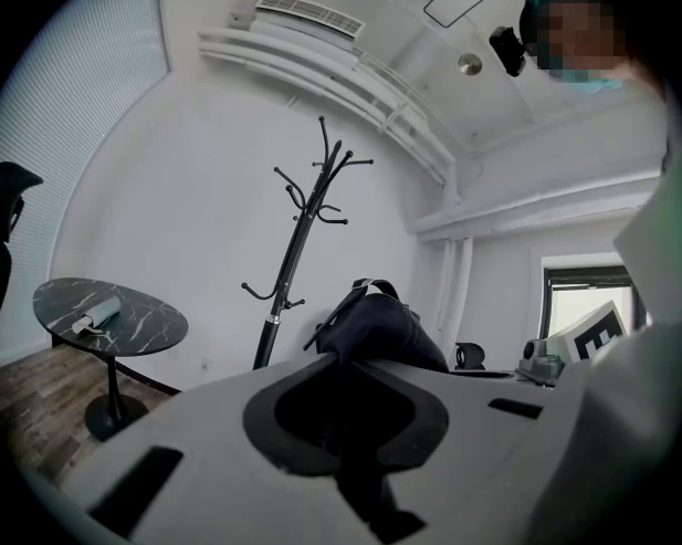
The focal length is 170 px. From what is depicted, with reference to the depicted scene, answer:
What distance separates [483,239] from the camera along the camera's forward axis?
4.296 feet

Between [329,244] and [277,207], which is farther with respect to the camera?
[329,244]

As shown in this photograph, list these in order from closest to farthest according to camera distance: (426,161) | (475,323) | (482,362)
(482,362) → (475,323) → (426,161)

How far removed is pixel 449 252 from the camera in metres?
1.492

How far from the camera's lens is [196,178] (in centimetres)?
86.5

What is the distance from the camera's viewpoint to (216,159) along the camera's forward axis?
0.924 metres

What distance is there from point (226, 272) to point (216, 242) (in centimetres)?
21.2

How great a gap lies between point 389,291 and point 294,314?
1.110 metres

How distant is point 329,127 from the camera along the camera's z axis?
1.353m

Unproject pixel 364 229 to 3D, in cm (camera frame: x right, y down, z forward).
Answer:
(20.6, -38.2, 144.0)

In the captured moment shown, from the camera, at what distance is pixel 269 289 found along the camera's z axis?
1.088 m

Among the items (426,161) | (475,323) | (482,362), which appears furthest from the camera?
(426,161)

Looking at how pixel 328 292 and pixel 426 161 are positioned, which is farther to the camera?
pixel 426 161

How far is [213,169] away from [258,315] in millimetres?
1114

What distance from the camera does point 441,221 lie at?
1.395m

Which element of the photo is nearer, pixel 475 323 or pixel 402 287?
pixel 475 323

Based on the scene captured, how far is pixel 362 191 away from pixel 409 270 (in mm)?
921

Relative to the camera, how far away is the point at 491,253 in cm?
122.4

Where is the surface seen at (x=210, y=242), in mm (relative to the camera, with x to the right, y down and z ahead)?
(-860, -197, 927)

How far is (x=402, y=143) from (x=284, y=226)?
1473 millimetres

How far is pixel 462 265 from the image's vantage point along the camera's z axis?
1.329 meters

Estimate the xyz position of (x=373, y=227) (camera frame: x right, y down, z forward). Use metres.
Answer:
(0.294, -0.416, 1.483)

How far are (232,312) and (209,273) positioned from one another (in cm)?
29.7
